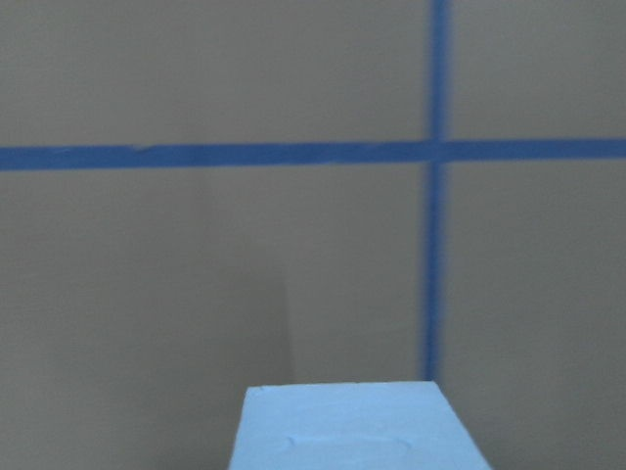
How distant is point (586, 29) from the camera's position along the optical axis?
10.06 inches

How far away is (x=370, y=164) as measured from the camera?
0.236 meters

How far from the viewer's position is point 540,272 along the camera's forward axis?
0.844 feet

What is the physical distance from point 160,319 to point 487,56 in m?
0.219

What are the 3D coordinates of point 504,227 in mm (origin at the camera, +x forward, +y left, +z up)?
(252, -106, 5)

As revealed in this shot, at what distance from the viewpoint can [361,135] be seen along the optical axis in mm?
235

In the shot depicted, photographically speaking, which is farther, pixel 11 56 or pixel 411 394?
pixel 11 56

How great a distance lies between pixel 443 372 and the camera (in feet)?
0.819

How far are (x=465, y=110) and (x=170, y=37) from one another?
0.507ft

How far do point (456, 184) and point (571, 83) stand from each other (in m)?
0.090

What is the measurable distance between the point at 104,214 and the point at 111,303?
1.65 inches

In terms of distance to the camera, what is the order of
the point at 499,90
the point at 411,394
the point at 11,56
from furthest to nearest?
the point at 499,90 > the point at 11,56 > the point at 411,394

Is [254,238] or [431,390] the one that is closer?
[431,390]

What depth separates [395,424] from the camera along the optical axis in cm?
12.8

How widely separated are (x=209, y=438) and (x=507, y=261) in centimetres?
18.4

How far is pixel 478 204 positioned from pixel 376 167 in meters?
0.062

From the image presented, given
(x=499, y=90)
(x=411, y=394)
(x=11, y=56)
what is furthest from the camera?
(x=499, y=90)

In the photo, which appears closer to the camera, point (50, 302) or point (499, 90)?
point (50, 302)

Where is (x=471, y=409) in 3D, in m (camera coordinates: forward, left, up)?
(0.254, -0.089, -0.097)

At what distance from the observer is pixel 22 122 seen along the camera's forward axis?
0.205 m

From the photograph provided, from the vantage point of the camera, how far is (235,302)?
0.744 ft

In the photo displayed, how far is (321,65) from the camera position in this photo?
22.9cm

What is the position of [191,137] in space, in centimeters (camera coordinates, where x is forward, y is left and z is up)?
(21.9, 5.9, 4.8)
